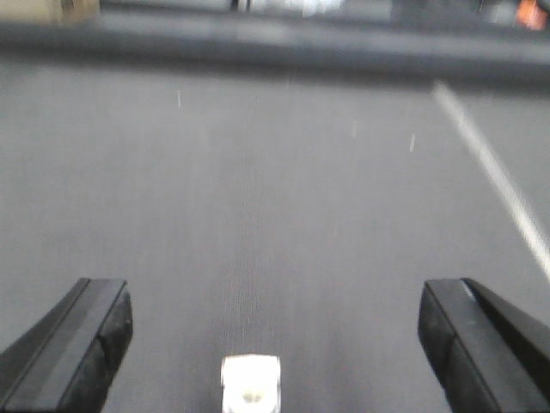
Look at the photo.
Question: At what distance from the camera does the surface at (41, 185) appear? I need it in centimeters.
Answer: 55.7 cm

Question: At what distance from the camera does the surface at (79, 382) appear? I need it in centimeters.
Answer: 8.3 cm

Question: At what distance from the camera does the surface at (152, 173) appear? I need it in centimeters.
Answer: 59.2 cm

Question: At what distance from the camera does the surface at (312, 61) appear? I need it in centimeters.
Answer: 84.5 cm

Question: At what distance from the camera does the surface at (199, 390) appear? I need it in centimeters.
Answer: 37.7 cm

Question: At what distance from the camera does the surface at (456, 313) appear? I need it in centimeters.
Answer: 10.0 cm

